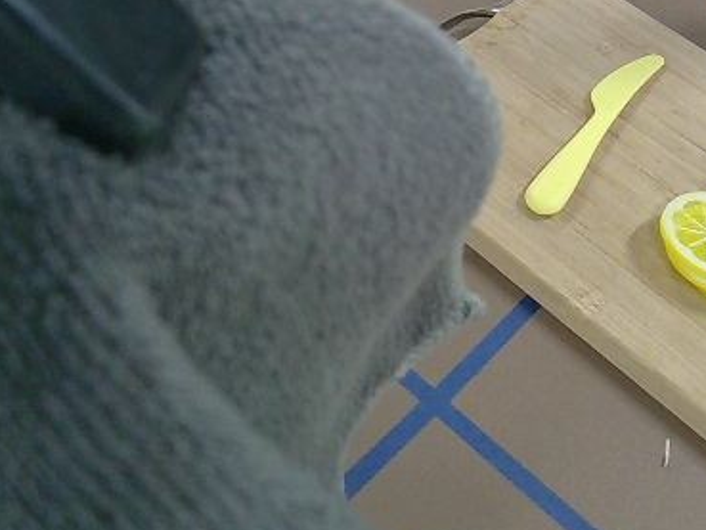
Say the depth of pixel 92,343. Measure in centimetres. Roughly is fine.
8 cm.
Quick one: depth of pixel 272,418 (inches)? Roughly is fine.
4 in.
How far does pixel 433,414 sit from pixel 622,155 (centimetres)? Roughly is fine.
20 cm.
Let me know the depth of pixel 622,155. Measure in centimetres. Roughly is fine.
51 cm.
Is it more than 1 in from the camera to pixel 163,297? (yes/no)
Yes.
